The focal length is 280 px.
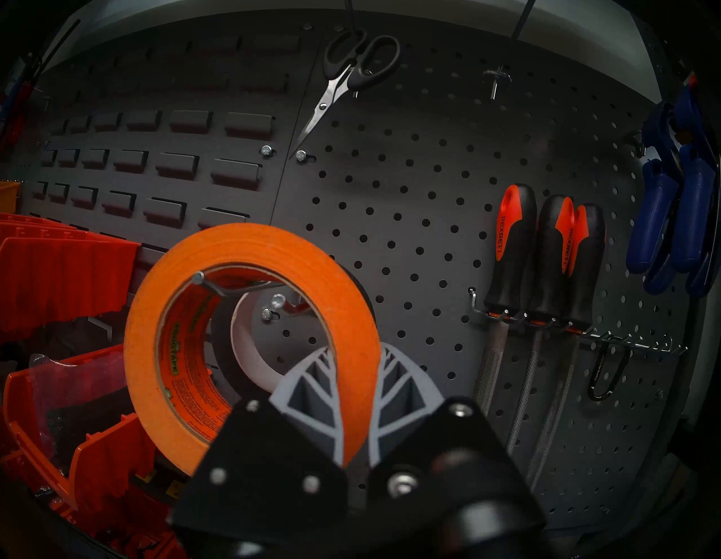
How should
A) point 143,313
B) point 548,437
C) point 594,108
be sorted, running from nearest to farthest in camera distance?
point 143,313
point 548,437
point 594,108

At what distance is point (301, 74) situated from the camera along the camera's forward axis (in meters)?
0.254

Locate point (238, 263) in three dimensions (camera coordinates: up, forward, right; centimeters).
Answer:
(0.6, 11.5, -5.0)

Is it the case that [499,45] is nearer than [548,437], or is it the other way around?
[548,437]

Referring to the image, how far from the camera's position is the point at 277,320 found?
0.251 meters

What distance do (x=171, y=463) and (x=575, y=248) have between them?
453 mm

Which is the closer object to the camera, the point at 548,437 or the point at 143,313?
the point at 143,313

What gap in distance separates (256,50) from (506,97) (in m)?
0.264

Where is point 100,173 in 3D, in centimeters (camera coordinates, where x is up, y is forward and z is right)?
(12.6, 27.7, -31.2)

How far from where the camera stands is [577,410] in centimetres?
22.0

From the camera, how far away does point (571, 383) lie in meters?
0.221

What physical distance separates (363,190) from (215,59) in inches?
9.26

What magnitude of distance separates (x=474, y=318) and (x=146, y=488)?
394 millimetres

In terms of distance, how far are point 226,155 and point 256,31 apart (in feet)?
0.512

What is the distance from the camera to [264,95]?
10.12 inches

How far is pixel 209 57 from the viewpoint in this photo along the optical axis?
0.265 meters

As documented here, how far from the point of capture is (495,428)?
223mm

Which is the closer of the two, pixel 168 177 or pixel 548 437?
pixel 548 437

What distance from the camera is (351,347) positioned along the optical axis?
0.107m

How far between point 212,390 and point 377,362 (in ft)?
0.313

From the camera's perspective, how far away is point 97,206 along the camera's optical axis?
0.276m

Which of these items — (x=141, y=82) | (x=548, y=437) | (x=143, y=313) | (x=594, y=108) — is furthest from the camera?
(x=141, y=82)

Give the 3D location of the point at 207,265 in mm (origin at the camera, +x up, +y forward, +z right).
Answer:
(5, 113, -63)
